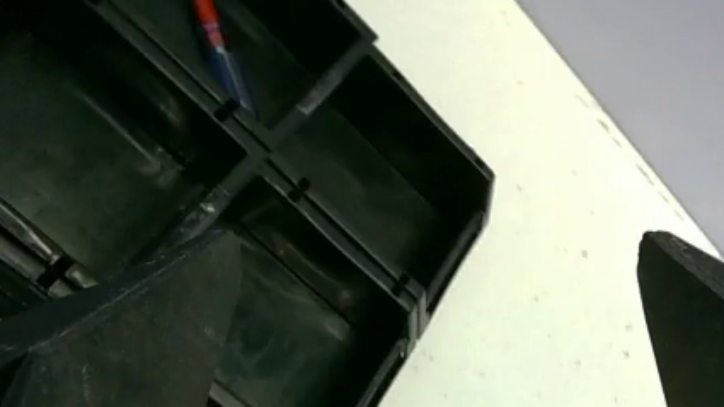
Prompt: If the gripper needs to reach the screwdriver at (222, 60), does it go right or left from the camera's viewpoint?
1. left 2. right
Response: 1. left

Prompt: Would the screwdriver at (222, 60) have to move leftward in the picture to reach its centre?
1. yes 2. no
Response: 2. no

